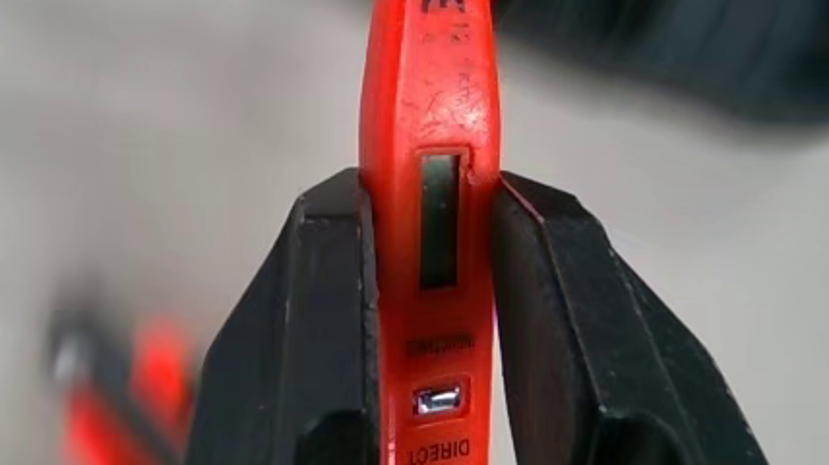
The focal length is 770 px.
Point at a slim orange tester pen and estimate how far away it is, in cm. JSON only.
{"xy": [430, 59], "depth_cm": 9.1}
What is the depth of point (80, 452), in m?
0.169
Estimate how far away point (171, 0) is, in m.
0.182
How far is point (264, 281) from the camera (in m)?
0.073
